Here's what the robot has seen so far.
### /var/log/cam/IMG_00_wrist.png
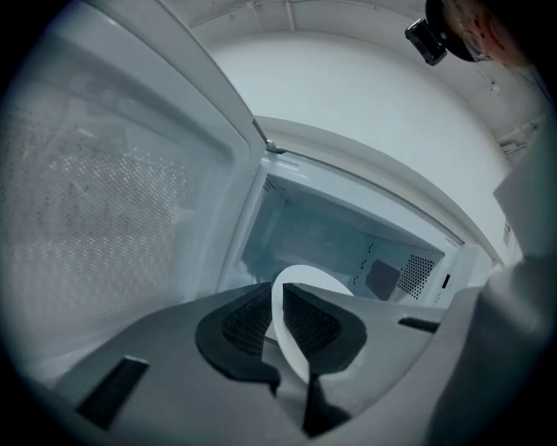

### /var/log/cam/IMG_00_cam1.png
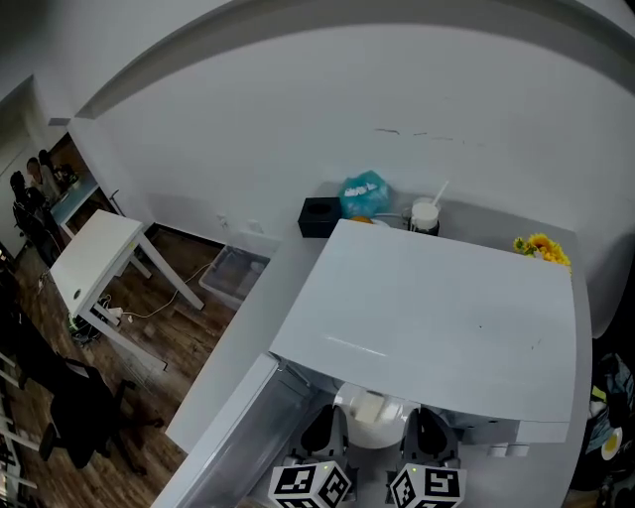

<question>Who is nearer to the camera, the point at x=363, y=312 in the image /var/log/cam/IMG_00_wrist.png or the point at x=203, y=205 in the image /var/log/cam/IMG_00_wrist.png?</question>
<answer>The point at x=363, y=312 in the image /var/log/cam/IMG_00_wrist.png.</answer>
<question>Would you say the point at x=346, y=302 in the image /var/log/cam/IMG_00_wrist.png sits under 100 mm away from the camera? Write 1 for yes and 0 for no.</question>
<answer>1</answer>
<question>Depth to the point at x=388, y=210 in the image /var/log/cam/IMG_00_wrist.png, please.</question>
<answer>119 mm.</answer>
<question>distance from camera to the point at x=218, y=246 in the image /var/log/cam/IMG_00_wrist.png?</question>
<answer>127 mm.</answer>
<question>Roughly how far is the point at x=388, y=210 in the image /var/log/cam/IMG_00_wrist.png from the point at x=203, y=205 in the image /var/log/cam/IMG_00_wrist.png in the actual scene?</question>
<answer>180 mm.</answer>
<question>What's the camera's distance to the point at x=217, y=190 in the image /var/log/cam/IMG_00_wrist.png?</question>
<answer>99 mm.</answer>
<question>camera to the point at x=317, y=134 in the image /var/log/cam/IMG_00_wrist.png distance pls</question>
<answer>738 mm.</answer>
